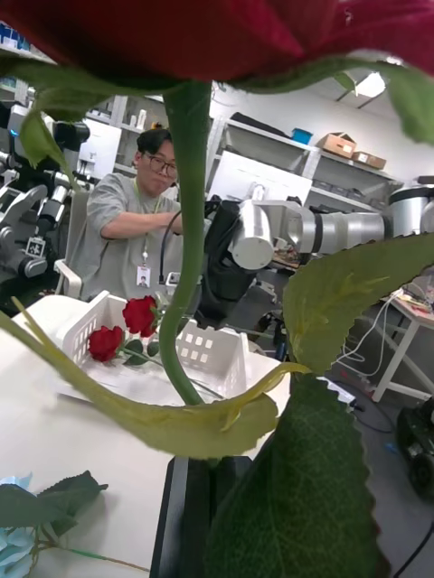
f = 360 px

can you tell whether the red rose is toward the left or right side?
Left
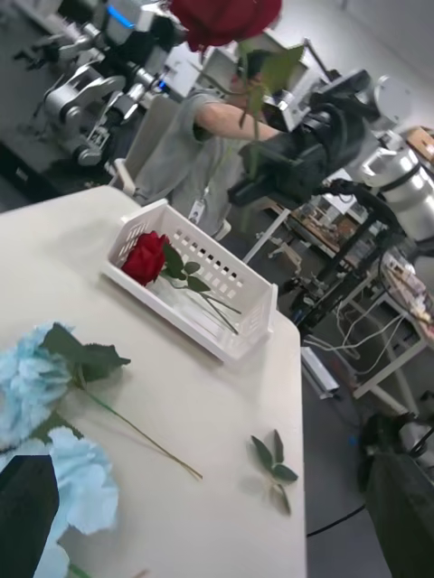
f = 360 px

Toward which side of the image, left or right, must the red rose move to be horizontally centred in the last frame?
Right
